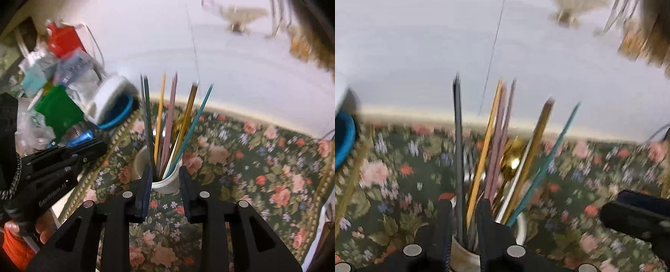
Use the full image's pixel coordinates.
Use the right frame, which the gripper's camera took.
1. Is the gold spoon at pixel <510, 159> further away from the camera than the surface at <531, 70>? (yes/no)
no
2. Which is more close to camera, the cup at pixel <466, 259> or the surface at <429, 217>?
cup at pixel <466, 259>
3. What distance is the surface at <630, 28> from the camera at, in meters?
0.333
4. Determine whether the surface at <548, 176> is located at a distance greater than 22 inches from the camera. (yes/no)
no
